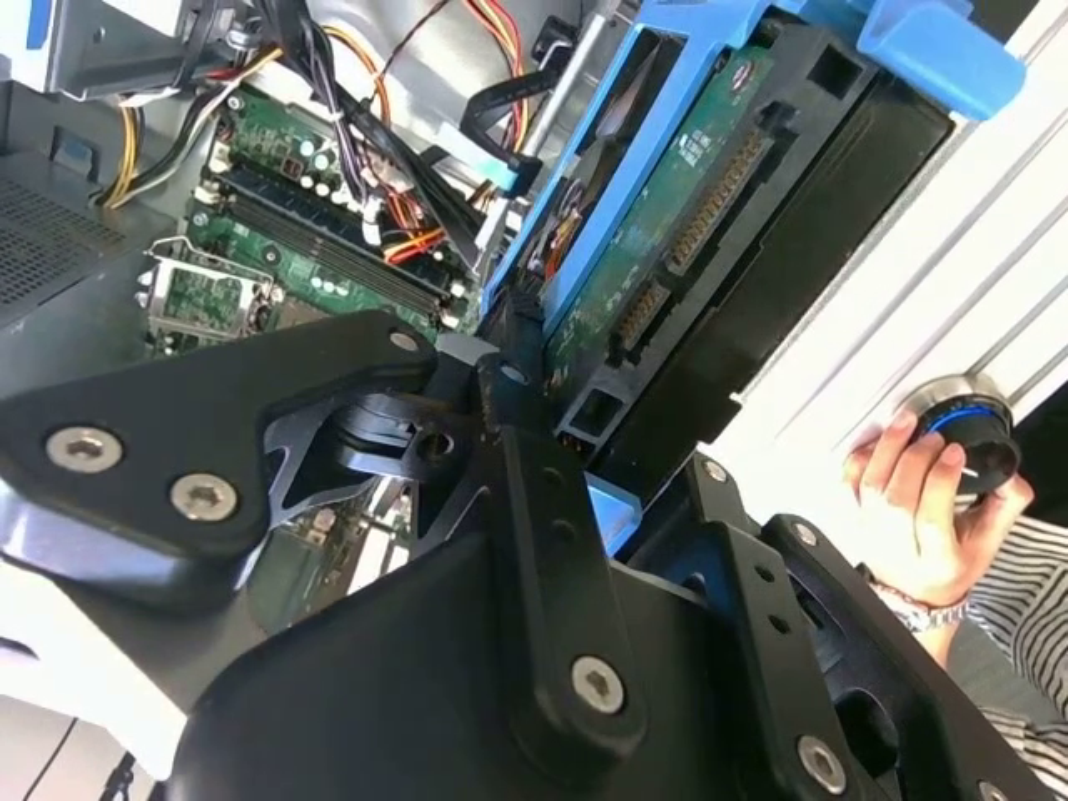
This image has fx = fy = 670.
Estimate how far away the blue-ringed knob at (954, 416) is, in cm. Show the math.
Real size: about 7.7 cm
Edges: (927, 380), (1004, 482)
Size in pixels = sqrt((1004 - 927)^2 + (482 - 380)^2) = 128 px
Depth = focal length * real size / size in pixels = 670 * 7.7 / 128 = 40.3 cm
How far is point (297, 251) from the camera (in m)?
0.386
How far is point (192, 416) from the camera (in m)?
0.074
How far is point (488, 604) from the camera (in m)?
0.074
